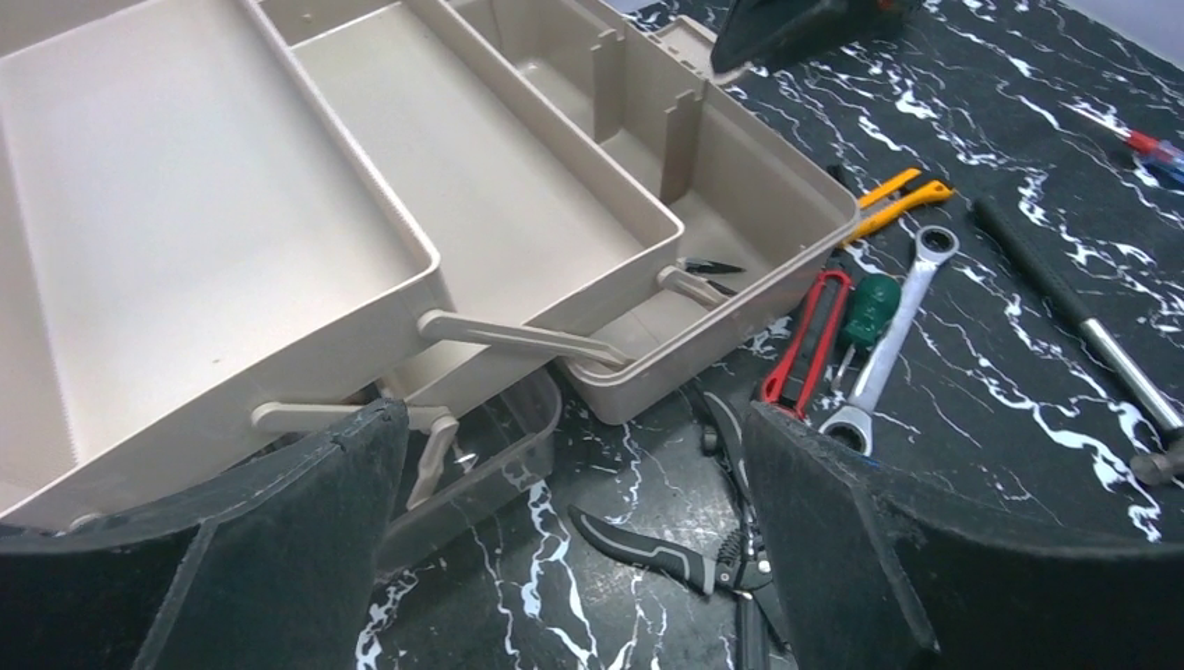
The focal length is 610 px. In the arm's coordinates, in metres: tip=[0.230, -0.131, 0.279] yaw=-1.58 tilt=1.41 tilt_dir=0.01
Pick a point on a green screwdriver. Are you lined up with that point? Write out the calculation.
Green screwdriver: at (873, 303)
Where the gripper would land if it went straight down: (608, 585)
Error right in the image ≈ 0.196 m
Error up in the image ≈ 0.185 m
Image right, in the arm's axes = (cos(yaw), sin(yaw)) = (cos(-1.58), sin(-1.58)) = (-0.009, -1.000)
Image up, in the arm's axes = (-sin(yaw), cos(yaw)) = (1.000, -0.009)
Move = error right * image right + error up * image up = 0.196 * (-0.009, -1.000) + 0.185 * (1.000, -0.009) = (0.183, -0.198) m
New position = tip + move = (0.230, -0.131) + (0.183, -0.198) = (0.413, -0.329) m
Length of the move = sqrt(0.183^2 + (-0.198)^2) = 0.270 m
Lined up (within 0.02 m)? 0.270 >= 0.02, so no
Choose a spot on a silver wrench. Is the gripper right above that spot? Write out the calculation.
Silver wrench: at (849, 425)
Where the gripper would land if it went straight down: (608, 585)
Error right in the image ≈ 0.167 m
Error up in the image ≈ 0.100 m
Image right, in the arm's axes = (cos(yaw), sin(yaw)) = (cos(-1.58), sin(-1.58)) = (-0.009, -1.000)
Image up, in the arm's axes = (-sin(yaw), cos(yaw)) = (1.000, -0.009)
Move = error right * image right + error up * image up = 0.167 * (-0.009, -1.000) + 0.100 * (1.000, -0.009) = (0.098, -0.168) m
New position = tip + move = (0.230, -0.131) + (0.098, -0.168) = (0.328, -0.299) m
Length of the move = sqrt(0.098^2 + (-0.168)^2) = 0.194 m
Lined up (within 0.02 m)? 0.194 >= 0.02, so no
